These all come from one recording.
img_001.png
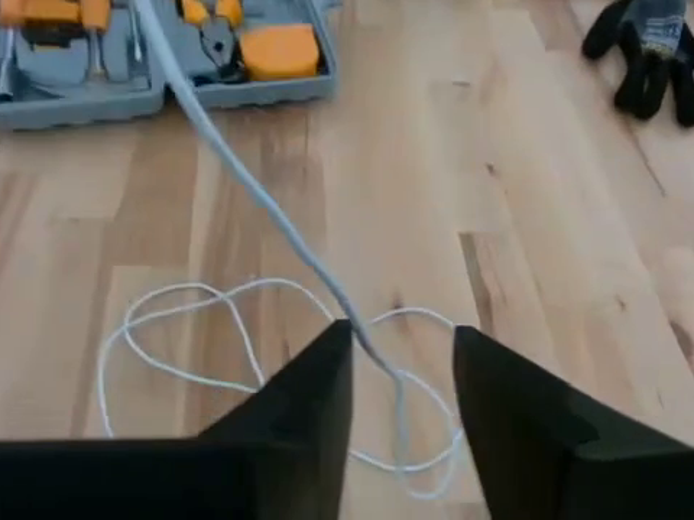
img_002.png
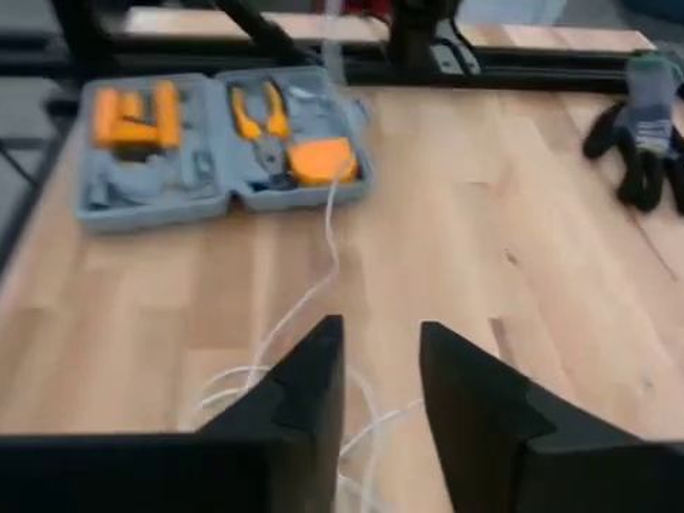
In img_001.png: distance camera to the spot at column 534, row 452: 0.07 m
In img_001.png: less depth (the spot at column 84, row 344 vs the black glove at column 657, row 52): The spot at column 84, row 344
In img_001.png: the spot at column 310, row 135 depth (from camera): 0.35 m
